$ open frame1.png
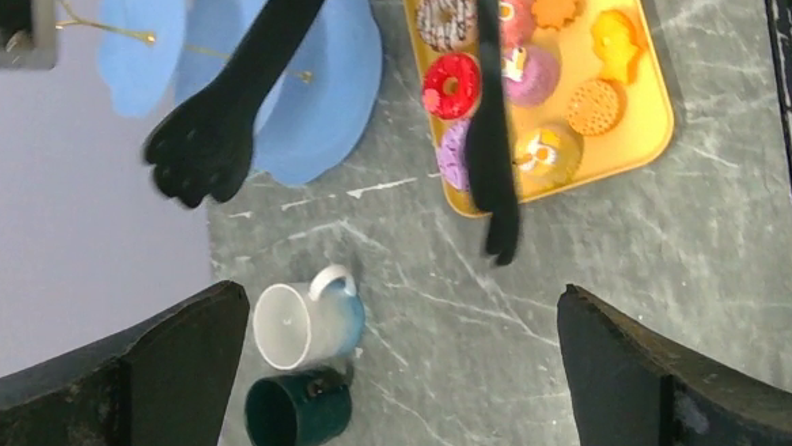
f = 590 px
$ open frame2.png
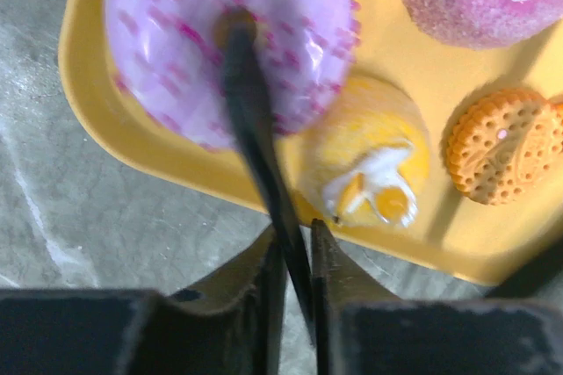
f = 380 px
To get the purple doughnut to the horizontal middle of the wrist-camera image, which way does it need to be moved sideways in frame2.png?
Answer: Right
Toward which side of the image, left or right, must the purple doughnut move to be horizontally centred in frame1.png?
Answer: Left
